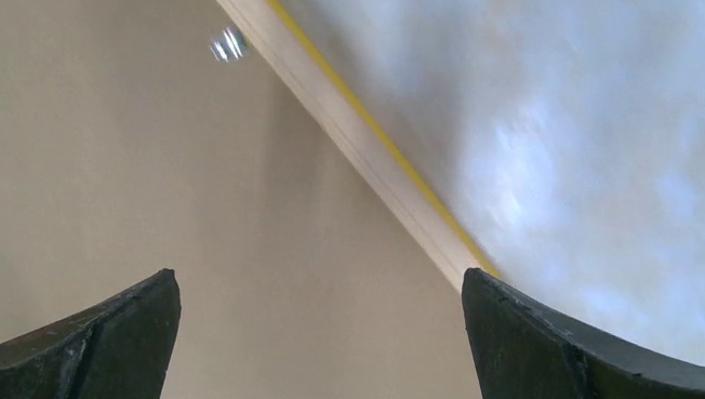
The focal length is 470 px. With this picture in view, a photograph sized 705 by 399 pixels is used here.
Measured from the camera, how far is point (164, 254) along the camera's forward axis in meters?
0.240

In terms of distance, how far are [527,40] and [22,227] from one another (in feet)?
0.873

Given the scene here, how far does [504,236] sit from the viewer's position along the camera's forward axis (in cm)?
21.9

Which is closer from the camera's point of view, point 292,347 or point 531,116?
point 531,116

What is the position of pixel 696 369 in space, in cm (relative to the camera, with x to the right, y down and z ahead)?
(5.4, 2.7, 7.4)

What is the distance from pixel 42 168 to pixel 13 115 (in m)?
0.028

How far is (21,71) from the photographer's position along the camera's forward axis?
21.4 cm

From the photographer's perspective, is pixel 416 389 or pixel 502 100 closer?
pixel 502 100

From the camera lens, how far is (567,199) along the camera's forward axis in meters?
0.211

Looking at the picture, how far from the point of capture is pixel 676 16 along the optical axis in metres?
0.183

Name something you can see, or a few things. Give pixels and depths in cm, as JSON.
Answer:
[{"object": "backing board", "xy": [91, 165], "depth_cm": 22.7}]

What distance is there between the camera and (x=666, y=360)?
0.080 metres

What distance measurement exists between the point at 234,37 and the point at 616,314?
21.9 centimetres

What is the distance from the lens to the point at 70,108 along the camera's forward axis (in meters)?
0.218

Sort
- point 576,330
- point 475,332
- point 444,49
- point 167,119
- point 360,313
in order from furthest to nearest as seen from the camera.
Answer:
point 360,313 > point 167,119 > point 444,49 > point 475,332 > point 576,330

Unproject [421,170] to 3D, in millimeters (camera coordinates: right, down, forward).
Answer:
(31, -13, 212)

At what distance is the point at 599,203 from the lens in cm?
21.0

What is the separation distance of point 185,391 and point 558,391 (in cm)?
24.3
